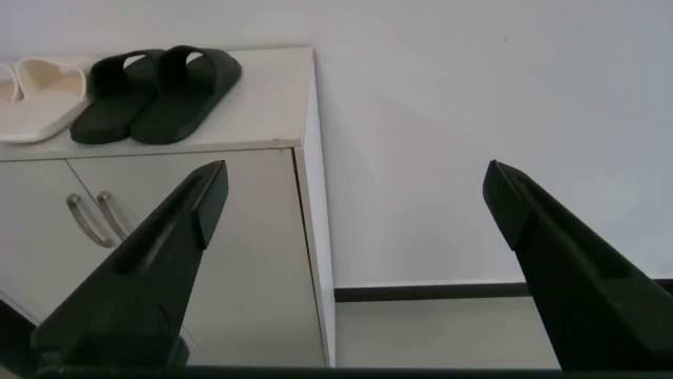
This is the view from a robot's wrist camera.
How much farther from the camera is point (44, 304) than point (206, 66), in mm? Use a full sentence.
Relative to point (206, 66), point (44, 304) is further back by 120 mm.
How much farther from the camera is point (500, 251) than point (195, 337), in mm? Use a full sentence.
Relative to point (195, 337), point (500, 251) is further back by 405 mm.
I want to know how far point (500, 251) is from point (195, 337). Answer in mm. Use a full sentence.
The actual distance between point (500, 251) and point (195, 337) is close to 994 mm.
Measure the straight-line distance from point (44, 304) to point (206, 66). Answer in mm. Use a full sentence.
Taking depth into account, point (44, 304) and point (206, 66) are 579 mm apart.
